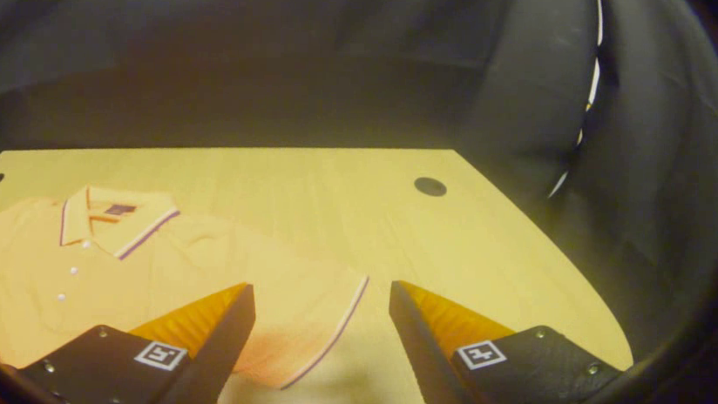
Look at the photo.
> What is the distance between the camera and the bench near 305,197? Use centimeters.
35.7 cm
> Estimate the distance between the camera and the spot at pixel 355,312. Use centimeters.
22.6 cm
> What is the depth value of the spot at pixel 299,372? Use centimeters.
16.9 cm
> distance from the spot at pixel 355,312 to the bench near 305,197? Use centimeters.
18.8 cm
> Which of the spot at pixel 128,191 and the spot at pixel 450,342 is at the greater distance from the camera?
The spot at pixel 128,191
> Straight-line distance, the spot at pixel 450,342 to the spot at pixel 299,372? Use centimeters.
13.7 cm
